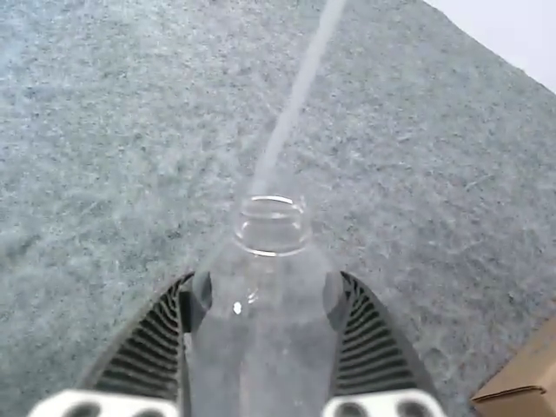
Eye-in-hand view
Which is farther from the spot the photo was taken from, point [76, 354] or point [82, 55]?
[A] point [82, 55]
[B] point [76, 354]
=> [A]
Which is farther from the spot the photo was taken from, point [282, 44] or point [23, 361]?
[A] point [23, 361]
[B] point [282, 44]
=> [B]
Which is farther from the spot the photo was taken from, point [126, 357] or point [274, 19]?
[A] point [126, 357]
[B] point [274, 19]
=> [B]
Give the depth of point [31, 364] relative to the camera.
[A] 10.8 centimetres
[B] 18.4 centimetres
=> [B]
